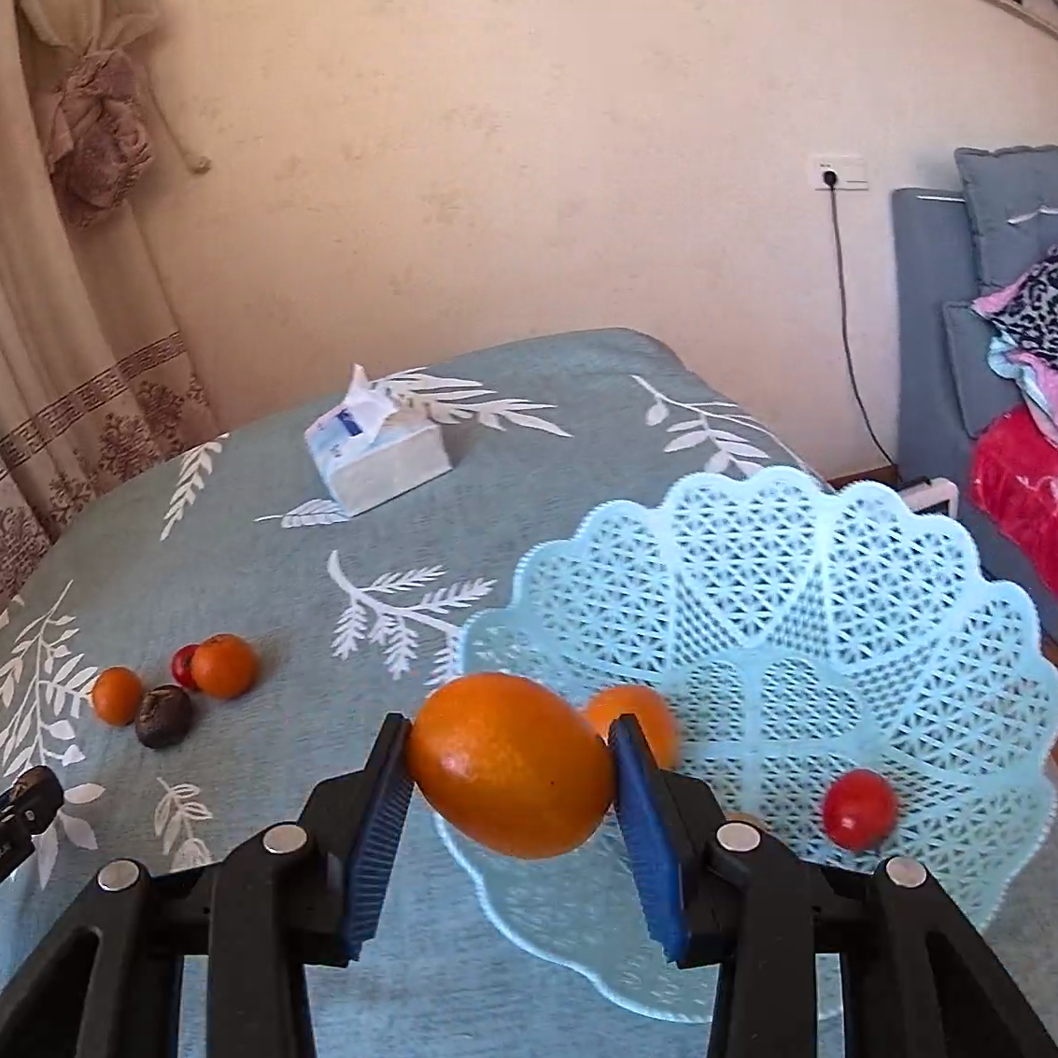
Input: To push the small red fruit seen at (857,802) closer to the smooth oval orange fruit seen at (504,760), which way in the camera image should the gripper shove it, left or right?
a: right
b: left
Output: b
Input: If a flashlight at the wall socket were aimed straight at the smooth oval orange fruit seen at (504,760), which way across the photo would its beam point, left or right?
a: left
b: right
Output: a
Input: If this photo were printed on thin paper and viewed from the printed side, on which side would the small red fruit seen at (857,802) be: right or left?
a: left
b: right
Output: b
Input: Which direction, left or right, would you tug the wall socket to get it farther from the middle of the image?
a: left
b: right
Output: b
